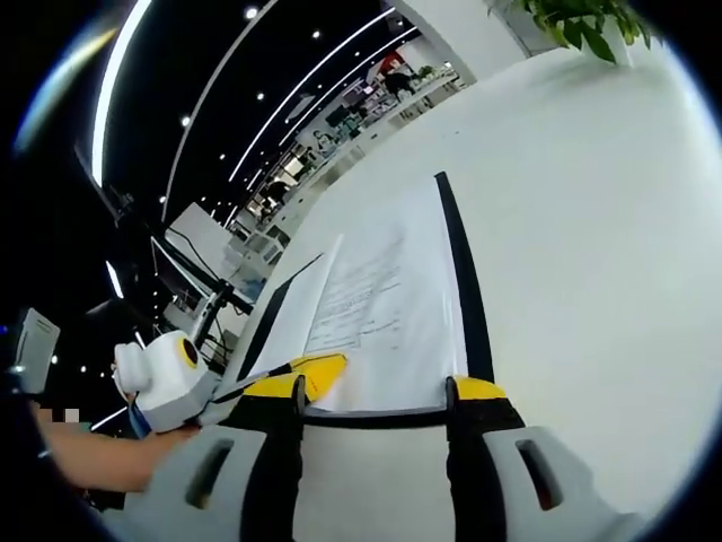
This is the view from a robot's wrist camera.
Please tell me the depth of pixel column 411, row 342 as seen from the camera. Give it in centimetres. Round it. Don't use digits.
sixteen centimetres

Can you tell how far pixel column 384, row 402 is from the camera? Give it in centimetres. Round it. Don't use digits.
fourteen centimetres

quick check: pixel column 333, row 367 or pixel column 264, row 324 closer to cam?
pixel column 333, row 367

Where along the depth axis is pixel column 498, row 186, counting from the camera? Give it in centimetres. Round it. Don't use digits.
twenty-one centimetres

